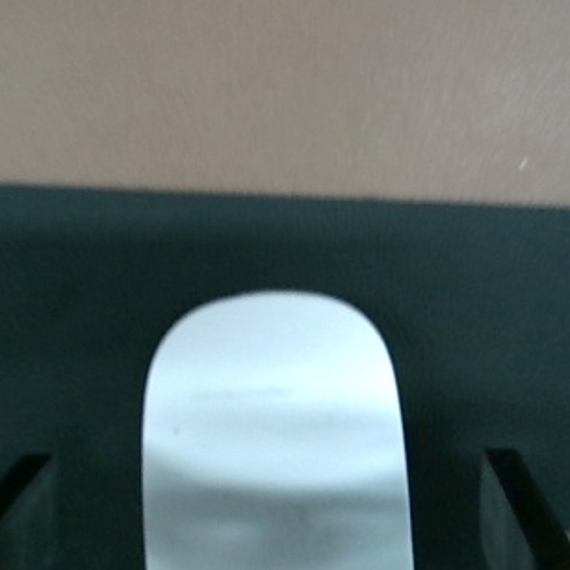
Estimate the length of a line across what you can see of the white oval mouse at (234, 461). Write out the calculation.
True size ~ 5.8 cm
Endpoints: (142, 461), (405, 461)
Size in pixels = 405 - 142 = 263 px
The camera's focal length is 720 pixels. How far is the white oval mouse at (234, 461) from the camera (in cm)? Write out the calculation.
Distance from the camera = focal length * true size / size in pixels = 720 * 5.8 / 263 = 15.9 cm
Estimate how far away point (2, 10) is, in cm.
16.8
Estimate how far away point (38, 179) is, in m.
0.169
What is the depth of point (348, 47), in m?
0.167
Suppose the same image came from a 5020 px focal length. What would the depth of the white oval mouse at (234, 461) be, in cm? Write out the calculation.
Distance from the camera = focal length * true size / size in pixels = 5020 * 5.8 / 263 = 110.7 cm
